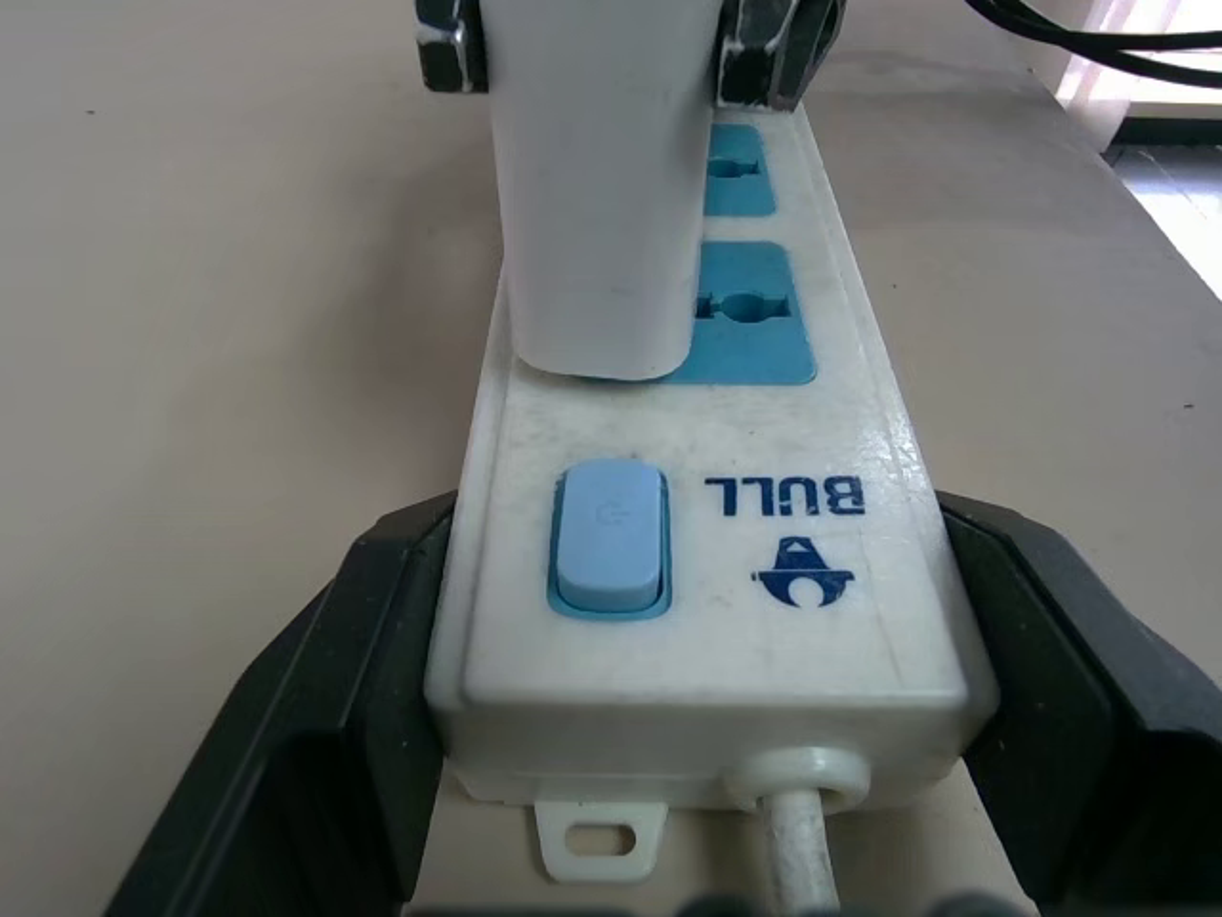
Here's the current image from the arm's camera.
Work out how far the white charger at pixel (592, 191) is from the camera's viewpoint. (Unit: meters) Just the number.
0.08

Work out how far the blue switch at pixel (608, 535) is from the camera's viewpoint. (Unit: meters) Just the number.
0.08

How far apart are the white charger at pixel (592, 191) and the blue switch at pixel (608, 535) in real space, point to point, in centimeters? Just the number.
4

